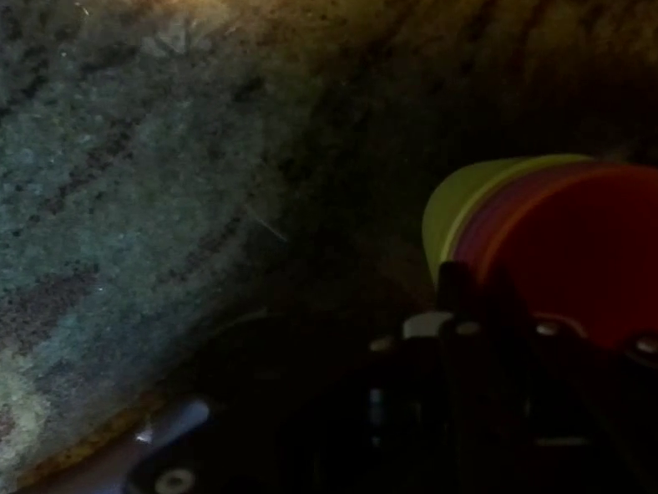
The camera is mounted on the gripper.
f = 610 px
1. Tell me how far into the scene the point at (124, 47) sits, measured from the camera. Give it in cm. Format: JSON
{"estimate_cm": 25.2}
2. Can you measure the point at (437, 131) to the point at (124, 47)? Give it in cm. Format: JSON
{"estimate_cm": 13.6}
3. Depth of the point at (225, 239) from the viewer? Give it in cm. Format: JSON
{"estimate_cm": 27.8}
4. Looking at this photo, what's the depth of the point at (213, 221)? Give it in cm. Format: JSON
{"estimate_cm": 27.5}
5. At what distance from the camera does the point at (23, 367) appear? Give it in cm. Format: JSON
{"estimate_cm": 28.9}
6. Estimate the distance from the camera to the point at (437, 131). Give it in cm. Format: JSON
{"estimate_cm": 27.0}
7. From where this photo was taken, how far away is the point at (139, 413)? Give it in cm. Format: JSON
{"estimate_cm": 30.0}
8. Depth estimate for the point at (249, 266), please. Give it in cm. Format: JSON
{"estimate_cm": 28.2}
